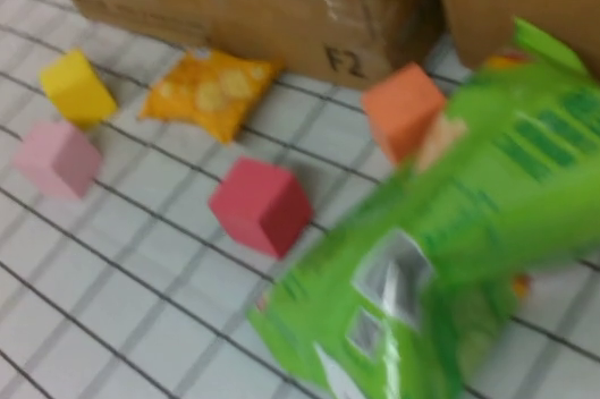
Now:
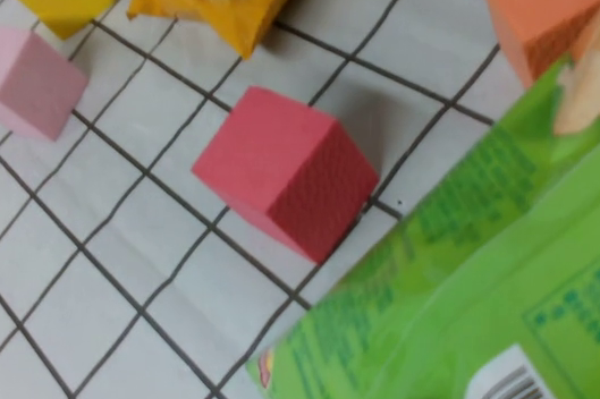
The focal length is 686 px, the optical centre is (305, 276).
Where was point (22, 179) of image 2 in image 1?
[58, 226]
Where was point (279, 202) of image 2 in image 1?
[263, 214]
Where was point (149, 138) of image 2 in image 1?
[157, 196]
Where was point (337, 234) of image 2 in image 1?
[291, 242]
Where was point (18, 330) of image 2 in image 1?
[67, 319]
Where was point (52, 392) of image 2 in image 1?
[102, 354]
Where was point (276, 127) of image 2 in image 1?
[258, 178]
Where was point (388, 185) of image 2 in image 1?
[317, 215]
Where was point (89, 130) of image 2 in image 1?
[109, 192]
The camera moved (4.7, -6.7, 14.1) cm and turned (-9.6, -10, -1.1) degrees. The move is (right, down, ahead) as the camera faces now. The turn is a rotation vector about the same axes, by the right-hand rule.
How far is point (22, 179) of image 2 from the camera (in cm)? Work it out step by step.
In image 1: (58, 226)
Lens distortion: small
Without the rotation = (58, 226) rotated by (9.6, 10, 1.1) degrees = (184, 109)
Parallax in x = 184 - 22 = 162 px
Pixels from centre = 184 - 305 = -121 px
Depth = (focal length * move right - pixels from centre * move ahead) / parallax = (686 * 4.7 - (-121) * 14.1) / 162 = (3224.2 - (-1706.1)) / 162 = 4930.3 / 162 = 30.4 cm
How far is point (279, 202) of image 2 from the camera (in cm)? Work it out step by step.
In image 1: (263, 214)
Lens distortion: small
Without the rotation = (263, 214) rotated by (9.6, 10, 1.1) degrees = (386, 95)
Parallax in x = 386 - 279 = 107 px
Pixels from centre = 386 - 305 = 81 px
Depth = (focal length * move right - pixels from centre * move ahead) / parallax = (686 * 4.7 - 81 * 14.1) / 107 = (3224.2 - 1142.1) / 107 = 2082.1 / 107 = 19.5 cm
